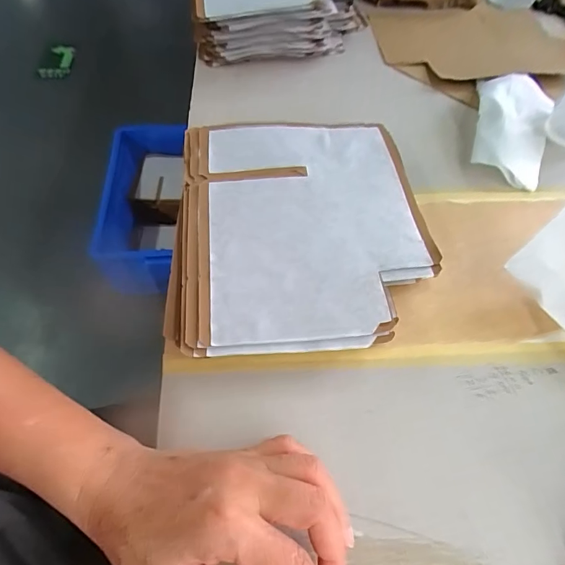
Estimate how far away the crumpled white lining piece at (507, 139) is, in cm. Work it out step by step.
Edges: (513, 74), (513, 187)
Actual size ≈ 12.8 cm
Size in the image = 187 − 74 = 113 px
Focal length ≈ 420 px
Depth = focal length × actual size / size in the image = 420 × 12.8 / 113 = 47.6 cm
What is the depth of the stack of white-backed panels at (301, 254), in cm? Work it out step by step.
Edges: (172, 256), (441, 256)
Actual size ≈ 24.0 cm
Size in the image = 441 − 172 = 269 px
Depth = focal length × actual size / size in the image = 420 × 24.0 / 269 = 37.5 cm
